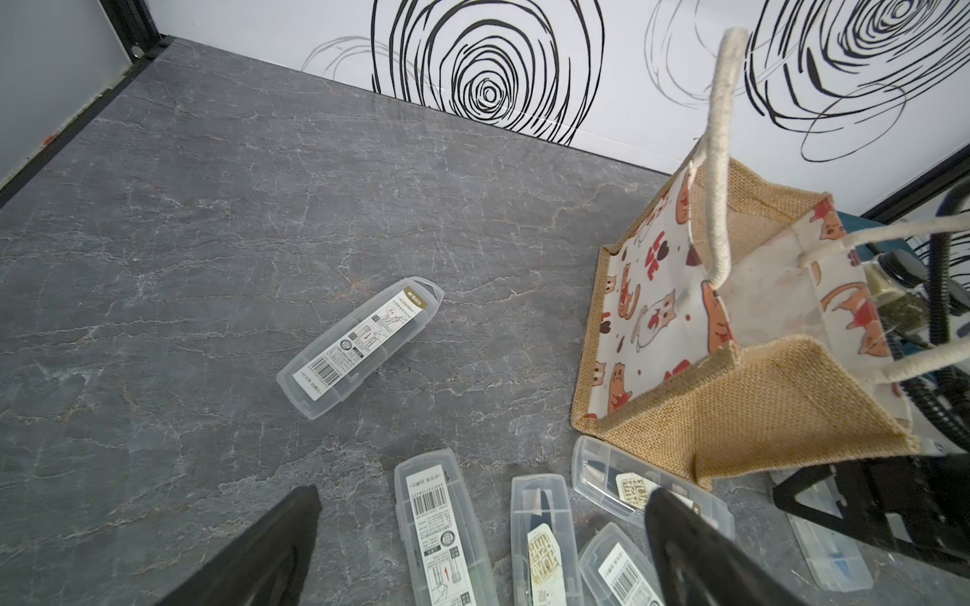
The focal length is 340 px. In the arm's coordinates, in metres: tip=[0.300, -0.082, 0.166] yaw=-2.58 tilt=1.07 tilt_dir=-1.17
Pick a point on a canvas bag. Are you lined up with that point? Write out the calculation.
Canvas bag: at (745, 404)
Going straight down, the gripper lands at: (419, 521)
Gap right in the image ≈ 0.214 m
Gap up in the image ≈ 0.065 m
Image right, in the arm's axes = (cos(yaw), sin(yaw)) = (cos(-2.58), sin(-2.58)) = (-0.846, -0.533)
Image up, in the arm's axes = (-sin(yaw), cos(yaw)) = (0.533, -0.846)
Move = gap right * image right + gap up * image up = 0.214 * (-0.846, -0.533) + 0.065 * (0.533, -0.846) = (-0.146, -0.169) m
Target = tip + move = (0.300, -0.082) + (-0.146, -0.169) = (0.154, -0.251) m
Distance to move = sqrt((-0.146)^2 + (-0.169)^2) = 0.223 m
Lined up (within 0.02 m)? 0.223 >= 0.02, so no
